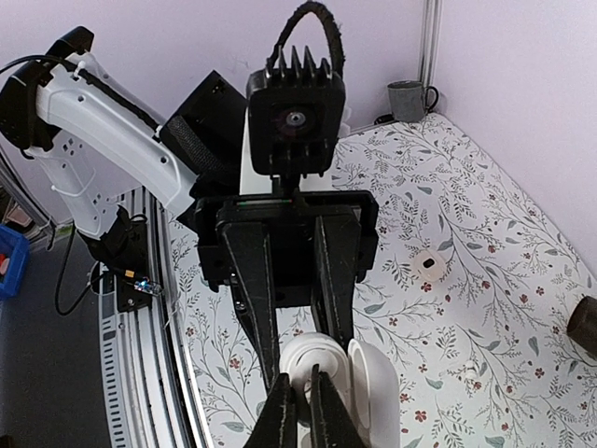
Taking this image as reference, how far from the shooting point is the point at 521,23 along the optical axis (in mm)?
395

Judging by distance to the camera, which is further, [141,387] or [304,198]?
[141,387]

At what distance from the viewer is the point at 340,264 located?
0.139 m

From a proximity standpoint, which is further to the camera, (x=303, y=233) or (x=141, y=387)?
(x=141, y=387)

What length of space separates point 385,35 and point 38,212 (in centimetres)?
91.5

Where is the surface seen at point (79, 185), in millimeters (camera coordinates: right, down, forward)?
(-281, -47, 338)

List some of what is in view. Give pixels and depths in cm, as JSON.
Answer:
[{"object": "case", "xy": [322, 353], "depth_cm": 10.1}]

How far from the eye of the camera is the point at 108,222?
421mm

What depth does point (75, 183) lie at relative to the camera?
330 millimetres

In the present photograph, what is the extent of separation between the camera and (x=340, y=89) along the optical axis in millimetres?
104

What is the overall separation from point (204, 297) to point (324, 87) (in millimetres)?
461

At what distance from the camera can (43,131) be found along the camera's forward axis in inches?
9.60

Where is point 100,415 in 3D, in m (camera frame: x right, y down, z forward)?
(-0.319, 0.309, 0.374)

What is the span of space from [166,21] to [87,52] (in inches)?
12.26

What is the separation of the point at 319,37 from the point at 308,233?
0.575 meters

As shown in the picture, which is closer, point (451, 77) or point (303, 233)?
point (303, 233)

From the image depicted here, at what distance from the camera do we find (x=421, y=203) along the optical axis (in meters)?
0.568

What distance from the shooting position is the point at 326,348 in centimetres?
10.3
